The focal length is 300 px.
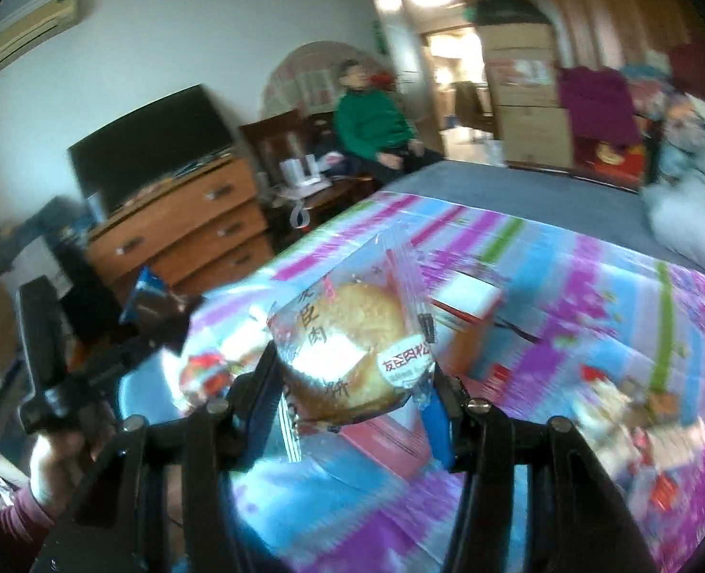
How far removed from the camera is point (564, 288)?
487 mm

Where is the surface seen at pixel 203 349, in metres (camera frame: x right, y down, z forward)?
(-0.320, 0.139, 0.567)

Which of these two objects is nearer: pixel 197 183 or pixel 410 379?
pixel 410 379

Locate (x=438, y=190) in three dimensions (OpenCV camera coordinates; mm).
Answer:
(318, -350, 1003)

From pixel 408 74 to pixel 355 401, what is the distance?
8.590 ft

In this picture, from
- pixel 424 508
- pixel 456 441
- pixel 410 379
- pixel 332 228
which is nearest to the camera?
pixel 456 441

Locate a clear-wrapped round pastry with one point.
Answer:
[348,343]

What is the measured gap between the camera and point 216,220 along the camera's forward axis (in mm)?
1160

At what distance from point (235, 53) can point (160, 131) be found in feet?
2.471

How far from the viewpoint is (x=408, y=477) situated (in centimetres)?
29.1

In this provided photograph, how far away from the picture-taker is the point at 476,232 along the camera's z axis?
73.0 centimetres

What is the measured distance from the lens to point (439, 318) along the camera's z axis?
0.371 metres

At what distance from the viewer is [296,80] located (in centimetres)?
164.8

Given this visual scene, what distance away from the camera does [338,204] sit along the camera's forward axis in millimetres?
1631

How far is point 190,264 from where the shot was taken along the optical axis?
114.3cm

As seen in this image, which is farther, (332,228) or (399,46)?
(399,46)

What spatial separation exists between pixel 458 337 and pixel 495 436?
312mm

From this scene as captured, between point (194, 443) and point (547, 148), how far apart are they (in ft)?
5.740
